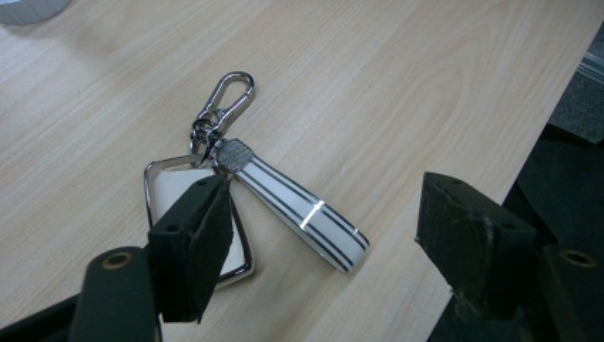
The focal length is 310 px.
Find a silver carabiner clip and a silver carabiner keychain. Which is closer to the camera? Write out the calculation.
Silver carabiner clip: pixel (214, 117), depth ≈ 17.9 cm
Silver carabiner keychain: pixel (336, 240), depth ≈ 13.7 cm
Compare the depths: 13.7 < 17.9
Answer: silver carabiner keychain
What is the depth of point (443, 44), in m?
0.206
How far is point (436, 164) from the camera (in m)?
0.172
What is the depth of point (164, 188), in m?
0.160
